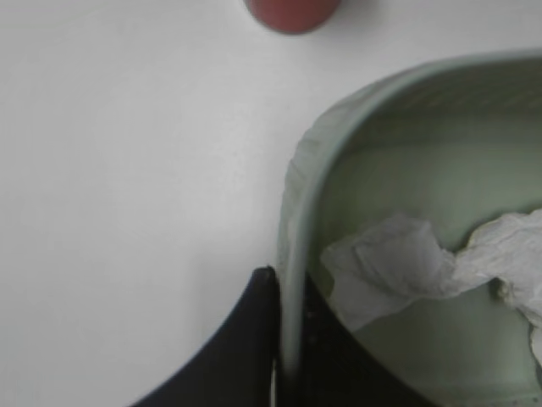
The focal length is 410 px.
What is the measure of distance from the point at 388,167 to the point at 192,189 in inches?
4.05

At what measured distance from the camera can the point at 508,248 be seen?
189 mm

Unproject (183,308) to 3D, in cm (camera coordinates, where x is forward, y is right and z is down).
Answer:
(22.4, -4.9, 6.2)

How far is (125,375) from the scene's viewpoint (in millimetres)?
225

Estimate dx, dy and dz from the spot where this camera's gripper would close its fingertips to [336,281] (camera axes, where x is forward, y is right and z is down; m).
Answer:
(0.061, 0.025, 0.007)

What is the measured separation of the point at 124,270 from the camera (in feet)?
0.740

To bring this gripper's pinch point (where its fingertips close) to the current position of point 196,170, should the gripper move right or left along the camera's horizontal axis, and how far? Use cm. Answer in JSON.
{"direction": "left", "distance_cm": 4.4}

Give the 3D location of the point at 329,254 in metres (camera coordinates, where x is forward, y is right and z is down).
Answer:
(0.180, 0.024, 0.027)

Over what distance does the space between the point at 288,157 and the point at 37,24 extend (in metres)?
0.155

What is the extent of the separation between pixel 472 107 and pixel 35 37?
22.7 centimetres

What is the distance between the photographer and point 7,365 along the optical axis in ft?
0.749

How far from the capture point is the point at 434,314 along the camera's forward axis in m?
0.193

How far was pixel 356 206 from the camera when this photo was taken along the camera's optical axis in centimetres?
18.6

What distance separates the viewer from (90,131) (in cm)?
22.7

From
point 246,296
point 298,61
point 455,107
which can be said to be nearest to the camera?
point 246,296

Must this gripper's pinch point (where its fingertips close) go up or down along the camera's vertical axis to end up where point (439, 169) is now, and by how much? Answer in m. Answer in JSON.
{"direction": "up", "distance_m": 0.043}

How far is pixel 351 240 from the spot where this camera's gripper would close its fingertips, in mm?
70

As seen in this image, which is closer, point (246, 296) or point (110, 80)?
point (246, 296)

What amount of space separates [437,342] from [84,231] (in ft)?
0.615

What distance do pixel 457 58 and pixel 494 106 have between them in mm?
33

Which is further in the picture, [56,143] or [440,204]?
[56,143]

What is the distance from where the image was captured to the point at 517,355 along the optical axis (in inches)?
7.85

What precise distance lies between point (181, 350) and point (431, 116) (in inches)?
6.77

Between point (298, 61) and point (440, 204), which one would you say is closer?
point (440, 204)

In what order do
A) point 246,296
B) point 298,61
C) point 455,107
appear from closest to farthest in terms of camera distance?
1. point 246,296
2. point 455,107
3. point 298,61

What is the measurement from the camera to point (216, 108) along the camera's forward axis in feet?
0.734

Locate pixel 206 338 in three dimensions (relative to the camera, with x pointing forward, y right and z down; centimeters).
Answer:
(22.3, -3.6, 7.9)
